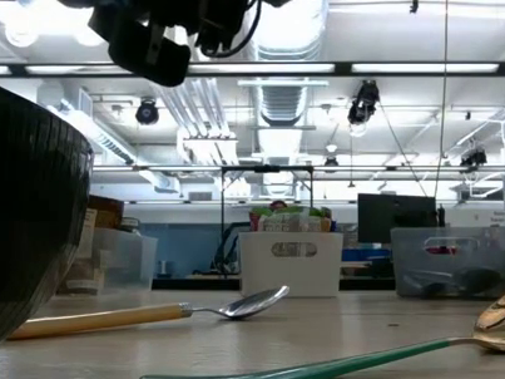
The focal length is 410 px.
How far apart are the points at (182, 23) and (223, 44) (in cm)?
6.9
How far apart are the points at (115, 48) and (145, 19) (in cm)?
11.4
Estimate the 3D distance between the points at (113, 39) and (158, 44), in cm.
3.6
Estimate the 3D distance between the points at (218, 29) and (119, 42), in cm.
10.6
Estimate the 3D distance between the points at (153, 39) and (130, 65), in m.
0.03
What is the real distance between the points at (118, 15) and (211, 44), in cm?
9.2
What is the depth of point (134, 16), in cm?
39.6
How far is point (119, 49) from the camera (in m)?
0.31
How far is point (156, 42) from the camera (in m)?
0.33
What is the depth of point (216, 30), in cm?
38.5
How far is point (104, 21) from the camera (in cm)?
41.8
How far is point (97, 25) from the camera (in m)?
0.41
